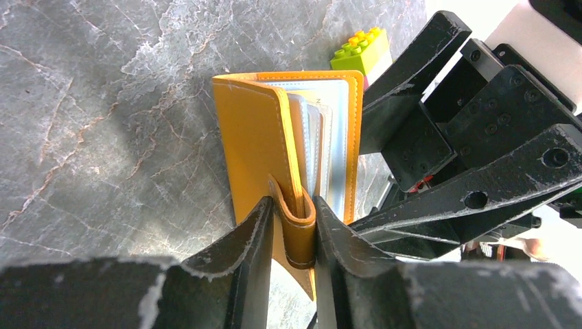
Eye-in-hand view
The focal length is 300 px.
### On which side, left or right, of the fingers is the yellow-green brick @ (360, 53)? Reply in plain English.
Confirmed: right.

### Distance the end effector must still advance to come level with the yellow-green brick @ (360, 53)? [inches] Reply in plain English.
Around 6.3 in to go.

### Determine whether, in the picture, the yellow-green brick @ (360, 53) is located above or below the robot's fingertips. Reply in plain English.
The yellow-green brick @ (360, 53) appears above the robot's fingertips in the picture.

